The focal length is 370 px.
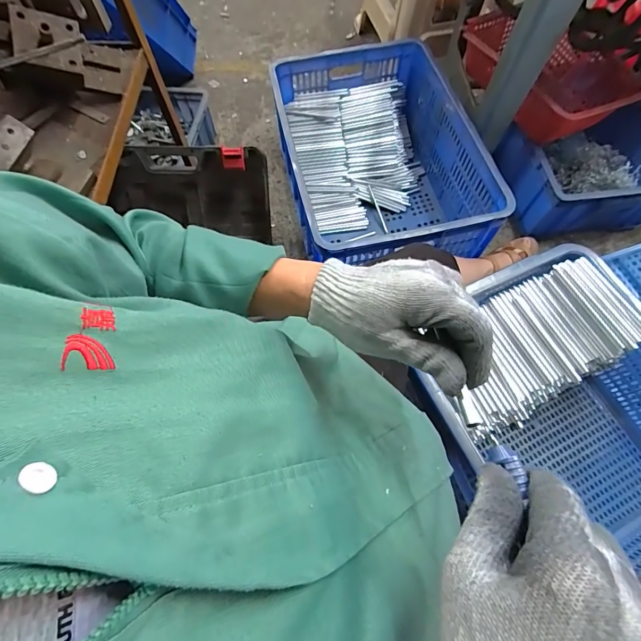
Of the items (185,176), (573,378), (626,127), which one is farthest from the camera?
(626,127)

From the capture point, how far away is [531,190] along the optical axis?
0.968m

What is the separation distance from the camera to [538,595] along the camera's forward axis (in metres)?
0.142

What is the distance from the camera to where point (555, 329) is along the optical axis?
54.8 centimetres

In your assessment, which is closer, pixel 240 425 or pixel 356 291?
pixel 240 425

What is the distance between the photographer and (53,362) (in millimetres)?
157

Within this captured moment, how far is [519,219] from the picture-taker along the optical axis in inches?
40.98

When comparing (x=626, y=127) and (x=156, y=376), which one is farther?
(x=626, y=127)

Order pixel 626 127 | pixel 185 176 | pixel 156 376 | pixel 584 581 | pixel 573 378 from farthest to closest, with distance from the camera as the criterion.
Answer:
1. pixel 626 127
2. pixel 185 176
3. pixel 573 378
4. pixel 156 376
5. pixel 584 581

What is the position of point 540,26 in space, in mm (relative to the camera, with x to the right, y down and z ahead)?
(421, -562, 704)

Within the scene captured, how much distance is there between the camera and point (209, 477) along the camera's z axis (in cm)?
17.1

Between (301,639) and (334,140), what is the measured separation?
1.086 m

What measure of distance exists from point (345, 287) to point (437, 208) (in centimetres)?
91.4

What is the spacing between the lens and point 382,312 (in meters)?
0.244

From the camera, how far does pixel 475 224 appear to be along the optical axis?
73.8 cm

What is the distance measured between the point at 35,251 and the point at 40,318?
0.047 meters

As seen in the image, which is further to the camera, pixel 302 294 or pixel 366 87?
pixel 366 87

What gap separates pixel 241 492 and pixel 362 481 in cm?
12.2

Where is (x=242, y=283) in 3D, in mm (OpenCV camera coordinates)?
(-59, -28, 279)

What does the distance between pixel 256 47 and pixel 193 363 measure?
1.608m

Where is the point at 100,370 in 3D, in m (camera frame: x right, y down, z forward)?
(-0.101, 0.023, 0.168)

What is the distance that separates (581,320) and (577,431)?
18.7 centimetres

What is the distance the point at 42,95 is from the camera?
1.925 ft
